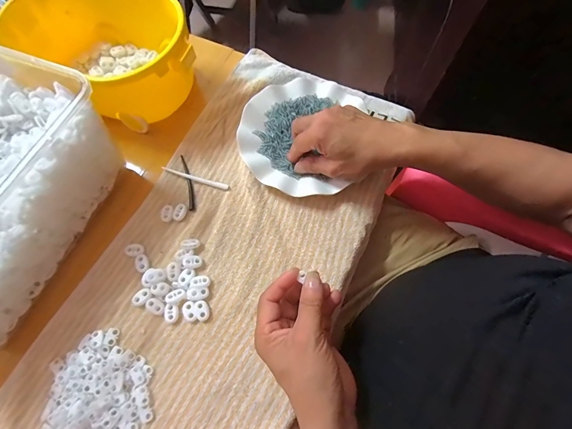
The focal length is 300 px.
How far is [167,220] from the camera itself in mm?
384

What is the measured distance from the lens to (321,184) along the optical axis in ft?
1.267

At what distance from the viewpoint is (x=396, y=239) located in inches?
16.94

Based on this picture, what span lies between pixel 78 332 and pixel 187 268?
135 millimetres

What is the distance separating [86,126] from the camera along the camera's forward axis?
31.2cm

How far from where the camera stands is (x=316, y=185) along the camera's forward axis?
0.385 metres

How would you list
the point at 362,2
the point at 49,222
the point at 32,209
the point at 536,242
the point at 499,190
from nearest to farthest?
the point at 32,209 < the point at 49,222 < the point at 499,190 < the point at 536,242 < the point at 362,2

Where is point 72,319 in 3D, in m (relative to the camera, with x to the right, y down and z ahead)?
(-0.237, 0.117, 0.338)

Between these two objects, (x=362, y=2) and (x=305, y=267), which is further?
(x=362, y=2)

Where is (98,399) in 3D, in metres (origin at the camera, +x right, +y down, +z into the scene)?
(-0.189, 0.186, 0.307)

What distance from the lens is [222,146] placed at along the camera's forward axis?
1.410 ft

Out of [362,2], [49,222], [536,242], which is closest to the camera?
[49,222]

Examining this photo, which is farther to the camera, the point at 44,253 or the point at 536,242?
the point at 536,242

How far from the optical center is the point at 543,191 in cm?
33.6

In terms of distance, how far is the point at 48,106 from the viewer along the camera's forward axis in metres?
0.327

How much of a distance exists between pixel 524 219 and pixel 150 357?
1.559 feet

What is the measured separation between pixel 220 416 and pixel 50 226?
0.264 metres

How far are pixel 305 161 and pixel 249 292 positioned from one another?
6.84 inches

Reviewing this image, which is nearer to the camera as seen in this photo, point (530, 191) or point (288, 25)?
point (530, 191)

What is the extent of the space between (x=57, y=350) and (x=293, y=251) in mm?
280

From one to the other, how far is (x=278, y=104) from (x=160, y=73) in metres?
0.157

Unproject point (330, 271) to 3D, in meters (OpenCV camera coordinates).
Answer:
(0.052, 0.068, 0.362)

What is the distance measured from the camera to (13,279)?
11.95 inches
